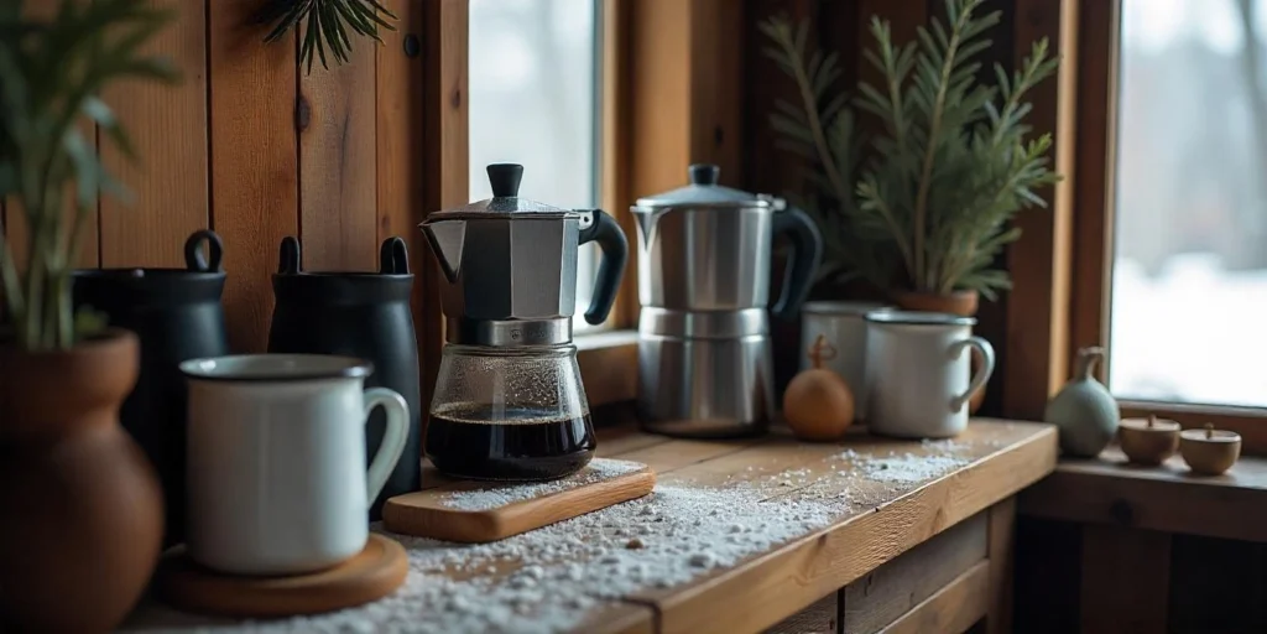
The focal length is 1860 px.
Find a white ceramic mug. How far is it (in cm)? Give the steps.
Location: (283, 461)
Endpoints: (239, 572), (324, 357)
Size in the image = sqrt((324 - 239)**2 + (572 - 357)**2) = 231 px
True size ~ 11.1 cm
Distance = focal length * true size / size in the image = 1860 * 11.1 / 231 = 89.4 cm
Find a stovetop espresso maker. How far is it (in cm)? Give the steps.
Location: (515, 332)
Endpoints: (505, 479), (522, 167)
Size in the image = sqrt((522 - 505)**2 + (479 - 167)**2) = 312 px
True size ~ 18.4 cm
Distance = focal length * true size / size in the image = 1860 * 18.4 / 312 = 109.7 cm
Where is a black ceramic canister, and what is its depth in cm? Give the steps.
Location: (165, 346)
Endpoints: (165, 542), (191, 235)
Size in the image = sqrt((191 - 165)**2 + (542 - 235)**2) = 308 px
True size ~ 15.4 cm
Distance = focal length * true size / size in the image = 1860 * 15.4 / 308 = 93.0 cm
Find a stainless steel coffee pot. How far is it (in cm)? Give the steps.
Location: (714, 305)
Endpoints: (695, 436), (717, 167)
Size in the image = sqrt((717 - 695)**2 + (436 - 167)**2) = 270 px
True size ~ 18.9 cm
Distance = focal length * true size / size in the image = 1860 * 18.9 / 270 = 130.2 cm
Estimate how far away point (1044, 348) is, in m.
1.436
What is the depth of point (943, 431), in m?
1.305
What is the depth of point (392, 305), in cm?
102.6
